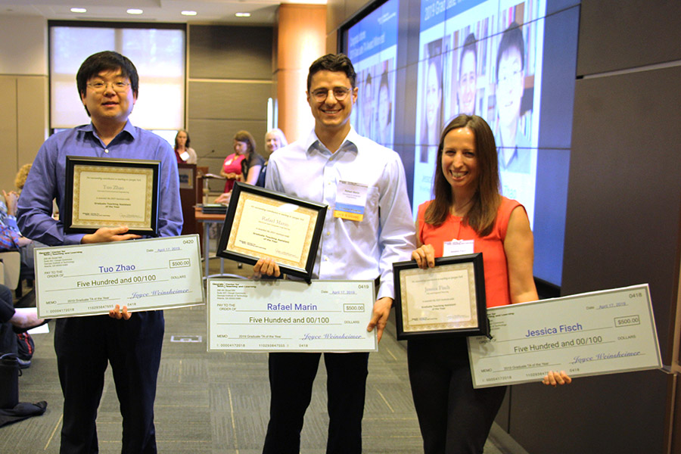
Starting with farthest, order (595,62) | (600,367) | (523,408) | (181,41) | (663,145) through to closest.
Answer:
(181,41) → (523,408) → (595,62) → (663,145) → (600,367)

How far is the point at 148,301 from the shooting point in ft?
6.28

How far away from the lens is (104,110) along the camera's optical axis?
192 cm

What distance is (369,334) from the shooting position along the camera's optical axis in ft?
6.01

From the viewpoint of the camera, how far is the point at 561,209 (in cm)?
265

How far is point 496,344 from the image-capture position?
1748mm

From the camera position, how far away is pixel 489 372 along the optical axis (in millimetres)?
1729

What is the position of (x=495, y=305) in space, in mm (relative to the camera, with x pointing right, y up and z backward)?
(451, -227, -1794)

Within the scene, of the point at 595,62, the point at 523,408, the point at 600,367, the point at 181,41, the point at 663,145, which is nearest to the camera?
the point at 600,367

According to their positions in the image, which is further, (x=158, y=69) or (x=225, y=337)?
(x=158, y=69)

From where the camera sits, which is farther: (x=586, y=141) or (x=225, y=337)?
(x=586, y=141)

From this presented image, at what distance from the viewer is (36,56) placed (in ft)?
40.4

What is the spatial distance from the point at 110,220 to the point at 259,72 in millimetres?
11029

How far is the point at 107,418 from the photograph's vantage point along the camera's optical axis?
10.7 ft

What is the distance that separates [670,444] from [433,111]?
286cm

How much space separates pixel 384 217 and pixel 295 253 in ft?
1.09

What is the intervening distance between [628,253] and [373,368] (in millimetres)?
2386

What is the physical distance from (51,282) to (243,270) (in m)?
5.95

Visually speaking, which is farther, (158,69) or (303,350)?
(158,69)

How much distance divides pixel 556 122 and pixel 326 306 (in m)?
1.47

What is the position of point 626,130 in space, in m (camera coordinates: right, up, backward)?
(1.01, 0.34, -2.17)

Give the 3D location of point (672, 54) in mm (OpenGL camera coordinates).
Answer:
(1048, 546, -1954)

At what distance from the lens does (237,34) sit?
12.4 m
